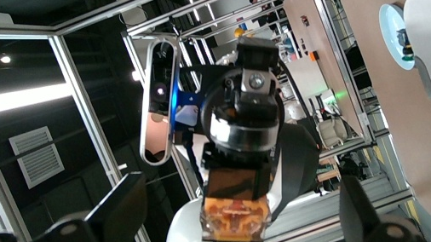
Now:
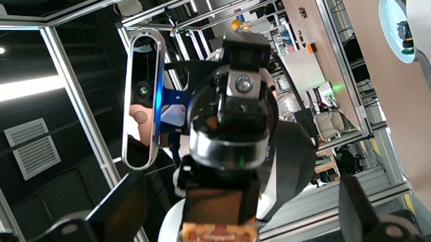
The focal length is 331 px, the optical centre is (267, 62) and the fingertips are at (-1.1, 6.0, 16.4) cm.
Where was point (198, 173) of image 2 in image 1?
[217, 156]
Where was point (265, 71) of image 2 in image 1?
[272, 73]
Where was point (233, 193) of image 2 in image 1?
[248, 172]
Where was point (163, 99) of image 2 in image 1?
[178, 100]
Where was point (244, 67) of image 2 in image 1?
[255, 67]
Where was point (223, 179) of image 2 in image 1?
[240, 160]
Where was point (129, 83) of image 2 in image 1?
[148, 85]
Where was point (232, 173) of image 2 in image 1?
[248, 155]
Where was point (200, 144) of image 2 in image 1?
[220, 130]
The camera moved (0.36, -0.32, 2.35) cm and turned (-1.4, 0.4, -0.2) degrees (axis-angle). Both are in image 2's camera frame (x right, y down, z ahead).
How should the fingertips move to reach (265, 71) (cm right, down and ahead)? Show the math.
Match in image 1: (272, 73)
Lens distortion: small
Without the rotation = (272, 73) rotated by (1.4, -0.4, 0.2) degrees = (270, 65)
Parallax in y = 65 − 71 = -6 px, too small to triangulate
Depth by eye ≈ 21.6 cm
Right of the camera = (x − centre x) × depth / focal length = (265 − 267) × 21.6 / 331 = -0.1 cm
Down from the camera = (y − centre y) × depth / focal length = (71 − 62) × 21.6 / 331 = 0.6 cm
Offset = (right, down, depth) − fingertips = (-0.1, 0.6, 21.6) − (-1.1, 6.0, 16.4) = (1.0, -5.4, 5.2) cm
Between the fingers? no
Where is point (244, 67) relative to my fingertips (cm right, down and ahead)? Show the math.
Match in image 1: (255, 67)
Lens distortion: small
Without the rotation = (255, 67) rotated by (1.4, -0.4, 0.2) degrees = (253, 59)
Parallax in x = 253 − 244 = 9 px, too small to triangulate
Depth by eye ≈ 20.2 cm
Right of the camera = (x − centre x) × depth / focal length = (244 − 267) × 20.2 / 331 = -1.4 cm
Down from the camera = (y − centre y) × depth / focal length = (67 − 62) × 20.2 / 331 = 0.3 cm
Offset = (right, down, depth) − fingertips = (-1.4, 0.3, 20.2) − (-1.1, 6.0, 16.4) = (-0.3, -5.7, 3.8) cm
Between the fingers? no
